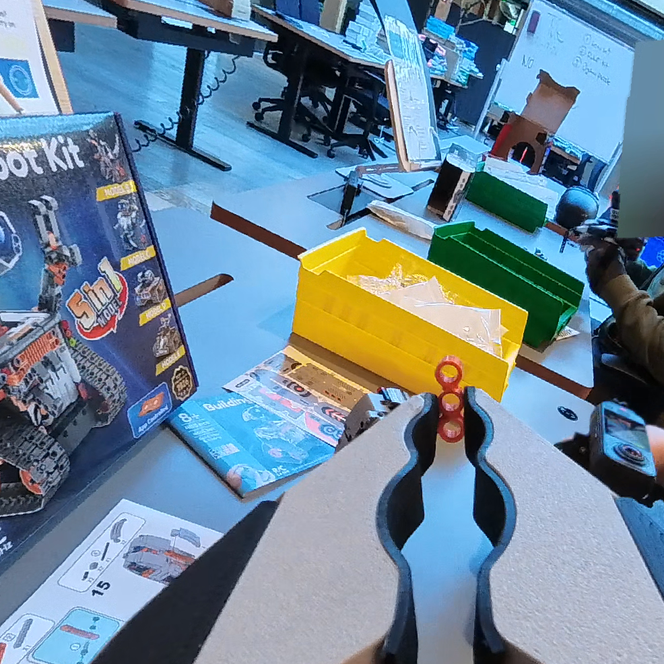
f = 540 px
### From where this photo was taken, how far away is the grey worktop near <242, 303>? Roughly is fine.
about 77 cm

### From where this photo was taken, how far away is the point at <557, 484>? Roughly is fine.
about 9 cm

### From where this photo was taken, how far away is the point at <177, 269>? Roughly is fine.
about 80 cm

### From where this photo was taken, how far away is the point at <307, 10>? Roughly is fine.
about 549 cm

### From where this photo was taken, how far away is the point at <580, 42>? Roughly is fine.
about 357 cm

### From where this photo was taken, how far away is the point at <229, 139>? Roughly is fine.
about 433 cm

